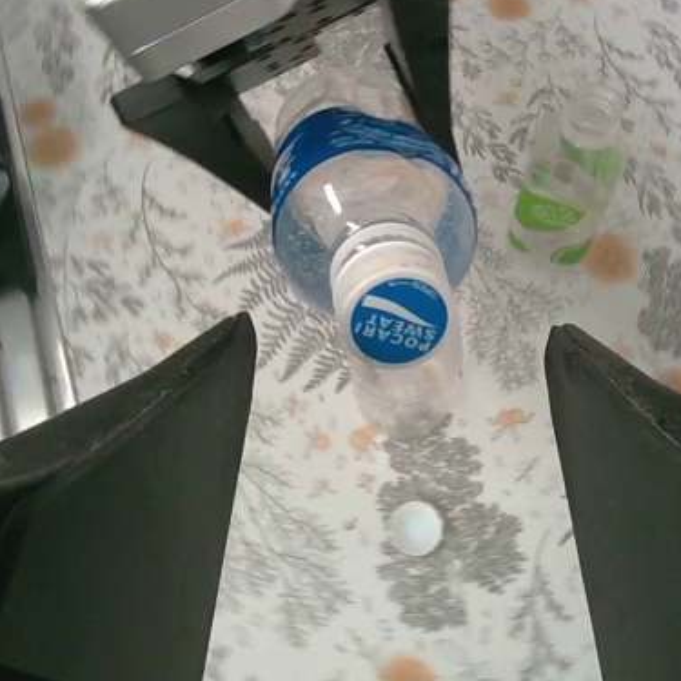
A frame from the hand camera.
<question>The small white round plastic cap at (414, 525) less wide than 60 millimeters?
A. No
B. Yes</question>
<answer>B.</answer>
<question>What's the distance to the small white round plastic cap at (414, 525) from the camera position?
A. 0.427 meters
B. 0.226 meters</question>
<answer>A.</answer>
